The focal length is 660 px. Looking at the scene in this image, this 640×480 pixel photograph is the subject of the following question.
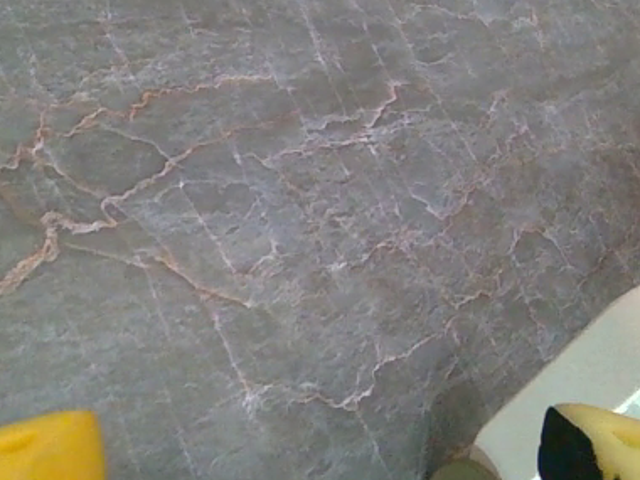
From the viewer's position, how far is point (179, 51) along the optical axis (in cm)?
15.4

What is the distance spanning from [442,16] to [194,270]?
127 mm

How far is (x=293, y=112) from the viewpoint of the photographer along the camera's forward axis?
0.169 meters

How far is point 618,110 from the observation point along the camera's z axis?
26.2cm

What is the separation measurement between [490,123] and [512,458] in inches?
4.39

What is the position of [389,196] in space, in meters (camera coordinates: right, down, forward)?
(0.019, -0.012, 0.180)

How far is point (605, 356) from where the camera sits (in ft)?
0.405

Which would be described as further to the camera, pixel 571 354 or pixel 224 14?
pixel 224 14

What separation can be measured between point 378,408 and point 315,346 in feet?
0.071

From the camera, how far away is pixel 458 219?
192 millimetres

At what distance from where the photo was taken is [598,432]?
8.1 centimetres

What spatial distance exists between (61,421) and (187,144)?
0.255 feet

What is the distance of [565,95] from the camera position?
0.795 feet

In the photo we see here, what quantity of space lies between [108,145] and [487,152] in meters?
0.120

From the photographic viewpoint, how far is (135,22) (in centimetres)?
15.0

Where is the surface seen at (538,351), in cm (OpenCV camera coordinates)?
(6.4, 3.2, 19.6)

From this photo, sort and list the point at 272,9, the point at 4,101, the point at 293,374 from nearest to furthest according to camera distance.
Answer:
1. the point at 4,101
2. the point at 293,374
3. the point at 272,9

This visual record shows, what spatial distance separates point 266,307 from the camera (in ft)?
0.492

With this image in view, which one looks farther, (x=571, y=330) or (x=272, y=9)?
(x=571, y=330)

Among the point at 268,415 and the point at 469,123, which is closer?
the point at 268,415

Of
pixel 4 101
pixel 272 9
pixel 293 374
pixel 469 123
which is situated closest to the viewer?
pixel 4 101

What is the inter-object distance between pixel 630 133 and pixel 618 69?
30 mm

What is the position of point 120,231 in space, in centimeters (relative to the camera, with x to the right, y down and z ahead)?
(-4.1, -0.2, 13.5)
